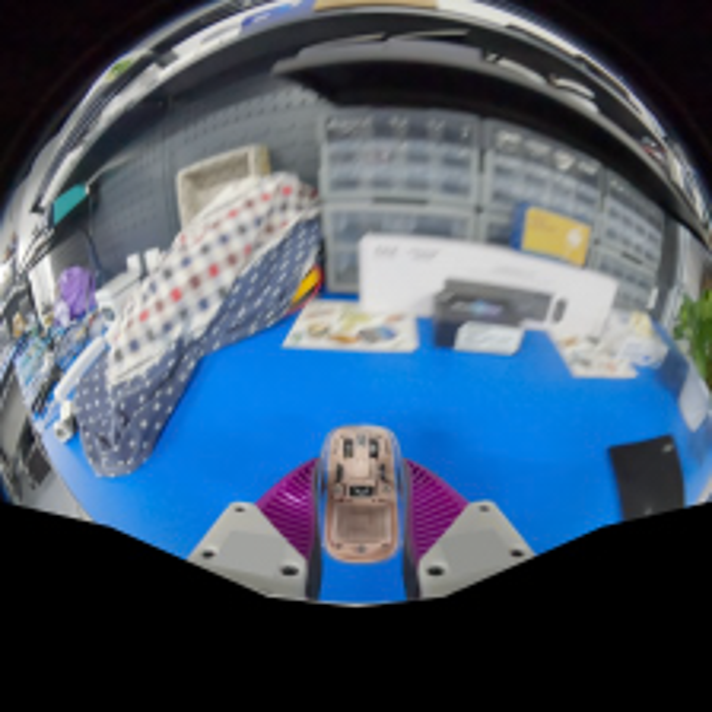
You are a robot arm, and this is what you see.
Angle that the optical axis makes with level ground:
38 deg
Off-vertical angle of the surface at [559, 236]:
1 deg
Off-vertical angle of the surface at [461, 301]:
85 deg
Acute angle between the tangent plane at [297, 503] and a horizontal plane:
33 deg
